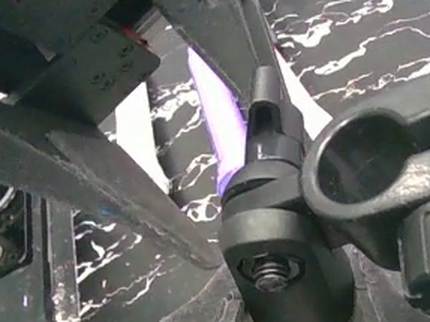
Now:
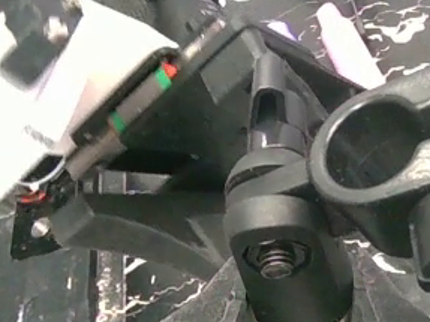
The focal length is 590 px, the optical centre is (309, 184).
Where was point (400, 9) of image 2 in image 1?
[308, 18]
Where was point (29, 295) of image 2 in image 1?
out of view
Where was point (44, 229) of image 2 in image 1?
out of view
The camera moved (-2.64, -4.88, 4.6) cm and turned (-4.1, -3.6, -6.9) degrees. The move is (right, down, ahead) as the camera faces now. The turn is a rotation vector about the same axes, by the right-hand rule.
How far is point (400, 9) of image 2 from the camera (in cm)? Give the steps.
Match in image 1: (308, 18)
Lens distortion: small
Without the rotation = (308, 18) rotated by (4.1, 3.6, 6.9) degrees = (369, -26)
Parallax in y = -26 - 9 = -35 px
Pixels from centre = -26 - 184 = -210 px
Depth = (focal length · move down - pixels from centre · move ahead) / parallax = (590 · (-4.88) - (-210) · 4.6) / (-35) = (-2879.2 - (-966)) / (-35) = -1913.2 / (-35) = 54.7 cm
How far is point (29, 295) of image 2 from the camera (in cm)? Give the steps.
Match in image 1: out of view, so can't triangulate
Estimated depth ≈ 51.7 cm
